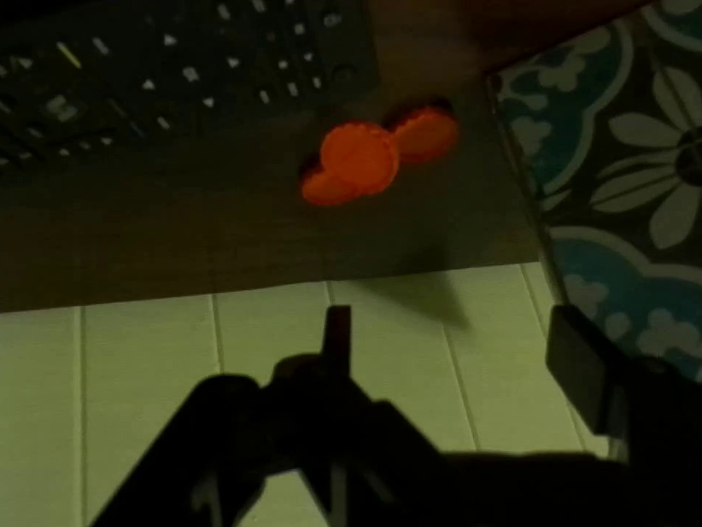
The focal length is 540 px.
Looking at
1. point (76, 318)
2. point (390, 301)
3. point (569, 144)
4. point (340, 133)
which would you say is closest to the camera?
point (569, 144)

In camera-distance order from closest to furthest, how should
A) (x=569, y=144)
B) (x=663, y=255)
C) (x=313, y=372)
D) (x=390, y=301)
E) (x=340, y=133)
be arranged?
1. (x=313, y=372)
2. (x=663, y=255)
3. (x=569, y=144)
4. (x=340, y=133)
5. (x=390, y=301)

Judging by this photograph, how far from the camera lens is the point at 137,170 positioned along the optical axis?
224 millimetres

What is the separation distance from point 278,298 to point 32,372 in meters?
0.16

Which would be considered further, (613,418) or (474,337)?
(474,337)

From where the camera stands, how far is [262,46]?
14.5 cm

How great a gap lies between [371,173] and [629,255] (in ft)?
0.35

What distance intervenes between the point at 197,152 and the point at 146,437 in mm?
199

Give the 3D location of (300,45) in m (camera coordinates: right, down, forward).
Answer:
(-0.014, -0.059, 0.147)

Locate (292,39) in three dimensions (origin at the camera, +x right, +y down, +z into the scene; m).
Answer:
(-0.016, -0.060, 0.145)

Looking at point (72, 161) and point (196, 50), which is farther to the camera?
point (72, 161)

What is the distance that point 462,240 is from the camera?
0.36 meters

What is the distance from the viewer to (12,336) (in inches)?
13.04

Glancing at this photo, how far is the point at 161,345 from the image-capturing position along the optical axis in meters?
0.35

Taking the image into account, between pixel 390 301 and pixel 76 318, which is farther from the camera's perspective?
pixel 390 301

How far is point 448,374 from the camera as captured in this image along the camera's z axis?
1.270 feet

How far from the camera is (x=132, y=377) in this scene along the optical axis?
339 mm

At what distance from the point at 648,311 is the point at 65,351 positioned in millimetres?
321

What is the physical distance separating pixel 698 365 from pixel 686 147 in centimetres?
6.8

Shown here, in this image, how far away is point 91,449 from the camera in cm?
32.2

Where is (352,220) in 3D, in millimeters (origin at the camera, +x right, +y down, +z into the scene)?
(1, -24, 302)

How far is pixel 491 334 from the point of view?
1.333 feet

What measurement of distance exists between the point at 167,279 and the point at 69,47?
0.683 feet
